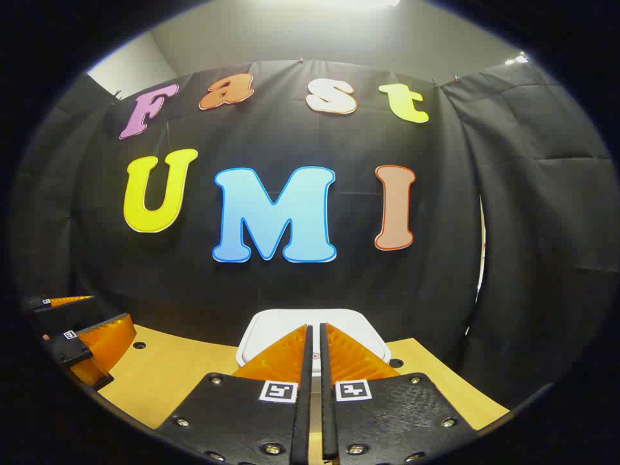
Query: Tell me how far into the scene the spot at pixel (x=336, y=217) sits, measured from the camera. (Unit: cm)
Result: 57.9
Query: distance camera the spot at pixel (x=459, y=369)
(Unit: cm)
Result: 46.6
Query: How far is the spot at pixel (x=297, y=278) from me, looking through this camera in cm?
Result: 56.3
Query: Compute the depth of the spot at pixel (x=423, y=184) in camera coordinates. (Unit: cm)
Result: 61.1
Query: Please tell me the depth of the spot at pixel (x=468, y=185) as seen from the camera. (Unit: cm)
Result: 56.6
Query: Determine the distance from the spot at pixel (x=297, y=278) to the spot at pixel (x=459, y=369). (Unit: cm)
Result: 78.1
